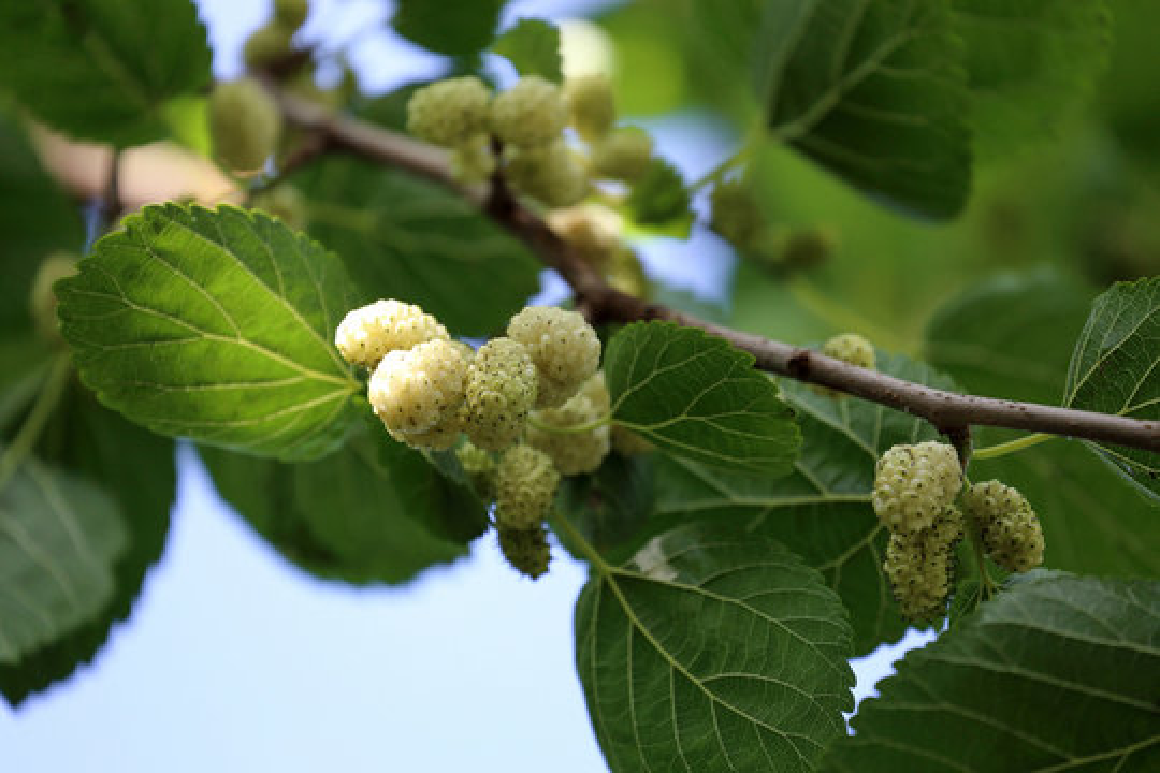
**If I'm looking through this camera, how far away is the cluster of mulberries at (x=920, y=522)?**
Approximately 29.3 centimetres.

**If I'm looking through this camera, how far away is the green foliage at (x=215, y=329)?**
Approximately 32.2 centimetres.

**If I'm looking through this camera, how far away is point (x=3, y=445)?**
Approximately 45.0 centimetres.

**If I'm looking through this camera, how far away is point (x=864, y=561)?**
Approximately 34.4 centimetres.

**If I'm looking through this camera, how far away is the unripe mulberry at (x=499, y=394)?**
Approximately 29.0 centimetres.

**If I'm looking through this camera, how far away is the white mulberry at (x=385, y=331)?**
Approximately 30.2 centimetres.

